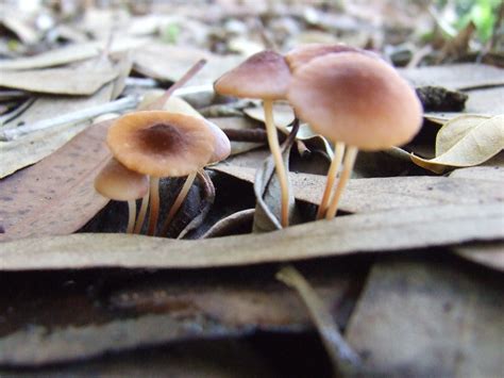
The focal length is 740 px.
distance camera to the light brown cap at (355,101) (cm) ... 12.5
approx. length of the mushroom at (267,88) (cm) ... 3.1
width of the mushroom at (267,88) in scene (cm) ... 1.2
length (the light brown cap at (355,101)) (cm) ... 2.3
viewer distance to the mushroom at (267,88) (cm) ... 13.1
the mushroom stem at (278,161) z-depth (cm) ... 14.2
